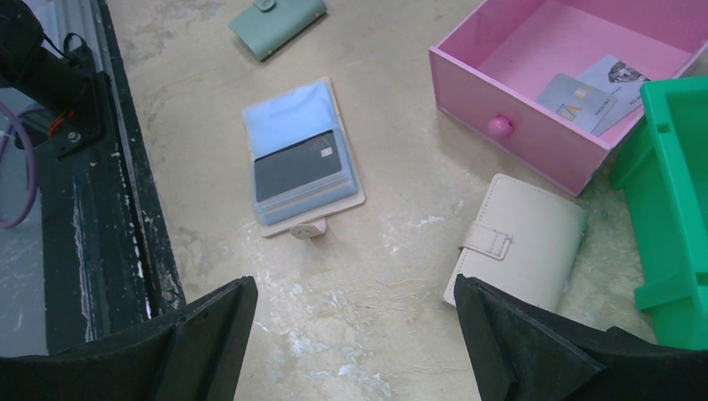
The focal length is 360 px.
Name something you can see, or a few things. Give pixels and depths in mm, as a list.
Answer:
- dark grey credit card [299,164]: 343 mm

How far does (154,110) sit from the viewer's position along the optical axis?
463 millimetres

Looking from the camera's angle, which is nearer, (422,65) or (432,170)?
(432,170)

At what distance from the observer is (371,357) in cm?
28.1

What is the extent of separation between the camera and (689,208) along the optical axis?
0.630ft

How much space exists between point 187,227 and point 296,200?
5.28 inches

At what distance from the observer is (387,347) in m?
0.28

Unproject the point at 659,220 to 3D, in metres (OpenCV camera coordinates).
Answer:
(0.188, 0.010, 0.225)

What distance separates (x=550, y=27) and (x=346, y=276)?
308mm

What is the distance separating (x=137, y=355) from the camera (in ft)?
0.23

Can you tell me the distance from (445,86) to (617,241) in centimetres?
18.1

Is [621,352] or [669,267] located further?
[669,267]

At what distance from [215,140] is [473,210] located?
0.963 feet

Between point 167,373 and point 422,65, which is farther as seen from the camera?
point 422,65

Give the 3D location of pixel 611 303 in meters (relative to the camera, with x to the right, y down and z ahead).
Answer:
(0.177, 0.070, 0.253)

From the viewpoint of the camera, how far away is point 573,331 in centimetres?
8.2

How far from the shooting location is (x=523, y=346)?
8.9cm

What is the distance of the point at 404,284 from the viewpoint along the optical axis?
29.6cm
